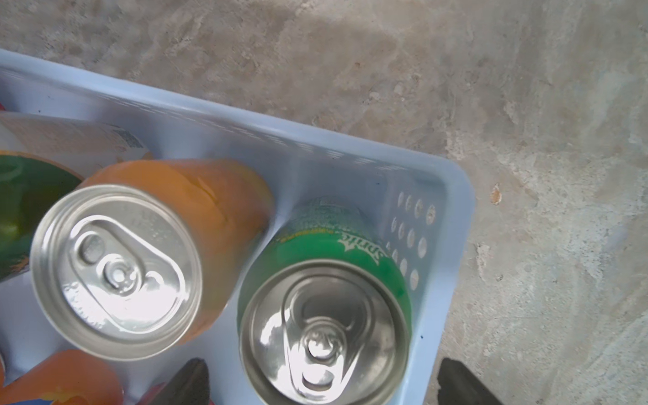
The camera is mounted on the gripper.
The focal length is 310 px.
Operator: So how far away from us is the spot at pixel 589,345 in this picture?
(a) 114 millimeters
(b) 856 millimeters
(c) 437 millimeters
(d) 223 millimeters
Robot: d
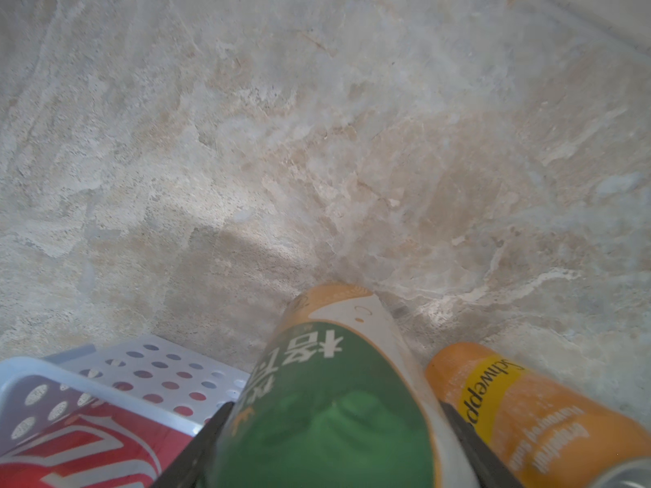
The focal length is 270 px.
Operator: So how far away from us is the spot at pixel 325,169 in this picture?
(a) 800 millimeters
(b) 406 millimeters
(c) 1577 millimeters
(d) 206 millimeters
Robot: d
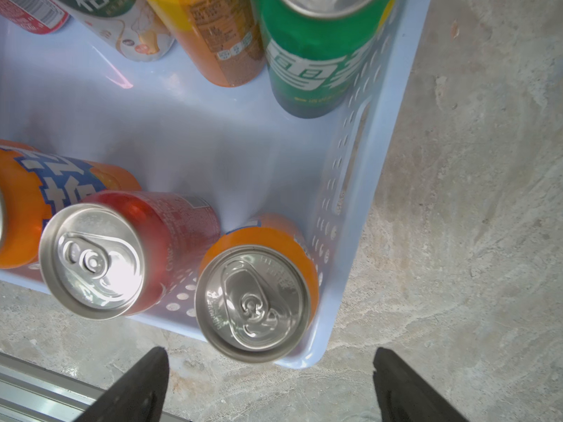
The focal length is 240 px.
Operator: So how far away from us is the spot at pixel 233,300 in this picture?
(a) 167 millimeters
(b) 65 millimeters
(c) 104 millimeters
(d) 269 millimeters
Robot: c
